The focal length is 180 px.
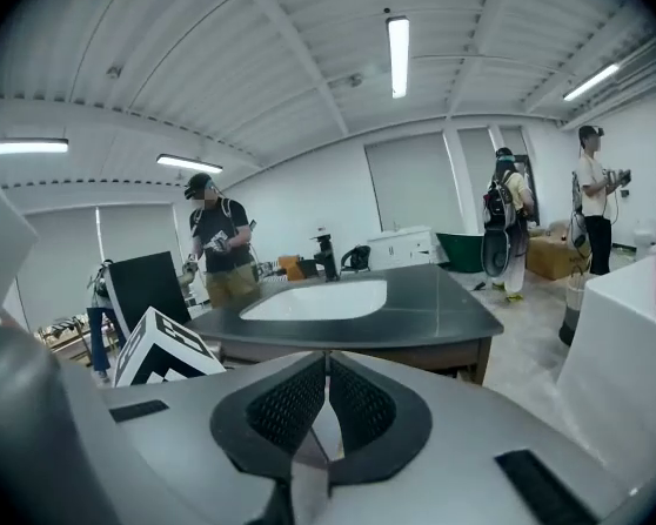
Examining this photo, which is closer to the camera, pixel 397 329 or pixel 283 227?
pixel 397 329

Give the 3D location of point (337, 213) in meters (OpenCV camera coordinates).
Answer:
(0.189, -0.947, 3.328)

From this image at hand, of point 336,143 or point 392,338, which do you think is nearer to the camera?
point 392,338

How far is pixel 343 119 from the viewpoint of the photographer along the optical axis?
254.7 cm

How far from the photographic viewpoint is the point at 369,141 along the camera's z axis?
9.531 ft

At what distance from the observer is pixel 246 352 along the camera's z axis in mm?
350

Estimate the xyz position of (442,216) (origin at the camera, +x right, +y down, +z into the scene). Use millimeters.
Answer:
(2111, -851, 2882)

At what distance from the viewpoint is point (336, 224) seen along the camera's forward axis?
11.064 feet

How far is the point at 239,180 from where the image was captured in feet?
12.102

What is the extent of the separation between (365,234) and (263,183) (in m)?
2.466

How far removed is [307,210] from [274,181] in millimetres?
1022

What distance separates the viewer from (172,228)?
3.340 meters

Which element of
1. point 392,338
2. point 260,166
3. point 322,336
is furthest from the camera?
point 260,166

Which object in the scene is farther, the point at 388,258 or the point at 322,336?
the point at 388,258

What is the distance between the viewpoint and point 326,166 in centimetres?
320.8

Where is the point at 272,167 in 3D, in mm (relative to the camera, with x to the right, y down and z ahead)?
(-1217, -2065, 3506)

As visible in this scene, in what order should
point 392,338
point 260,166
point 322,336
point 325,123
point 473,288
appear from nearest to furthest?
1. point 392,338
2. point 322,336
3. point 473,288
4. point 325,123
5. point 260,166

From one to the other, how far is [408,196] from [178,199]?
5.027 meters

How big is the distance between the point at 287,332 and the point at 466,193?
3.678 meters

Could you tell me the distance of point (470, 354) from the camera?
20.9cm

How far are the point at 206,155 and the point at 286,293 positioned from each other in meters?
3.290

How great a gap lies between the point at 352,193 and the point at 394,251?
4.516 feet

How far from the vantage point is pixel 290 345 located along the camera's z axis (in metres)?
0.301
